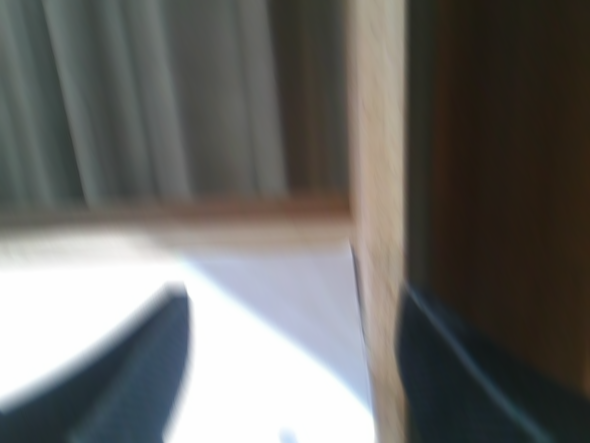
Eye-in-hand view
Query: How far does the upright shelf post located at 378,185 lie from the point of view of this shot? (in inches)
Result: 7.5
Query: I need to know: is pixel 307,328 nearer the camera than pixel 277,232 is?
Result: yes
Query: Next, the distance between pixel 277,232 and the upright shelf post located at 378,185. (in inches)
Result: 8.5
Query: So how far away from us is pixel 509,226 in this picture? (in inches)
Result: 18.8
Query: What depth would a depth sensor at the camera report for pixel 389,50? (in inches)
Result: 6.7
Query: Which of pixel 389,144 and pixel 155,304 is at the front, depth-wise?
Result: pixel 155,304
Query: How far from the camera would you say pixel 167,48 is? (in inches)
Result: 22.4
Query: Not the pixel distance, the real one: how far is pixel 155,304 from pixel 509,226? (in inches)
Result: 17.8
